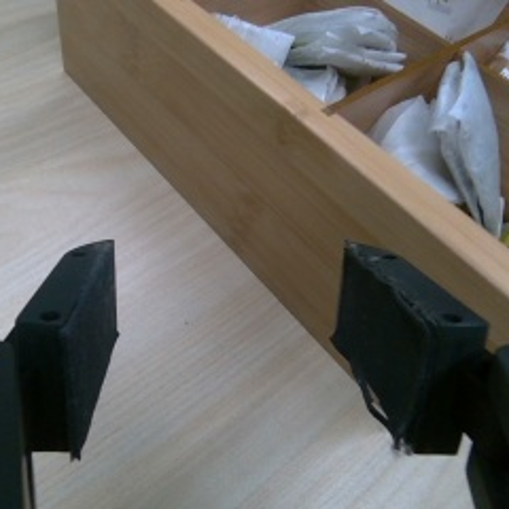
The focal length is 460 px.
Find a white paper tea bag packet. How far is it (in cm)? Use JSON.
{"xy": [463, 126], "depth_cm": 12.9}
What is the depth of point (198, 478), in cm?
14.6
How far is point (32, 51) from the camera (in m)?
0.256
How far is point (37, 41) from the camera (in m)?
0.263
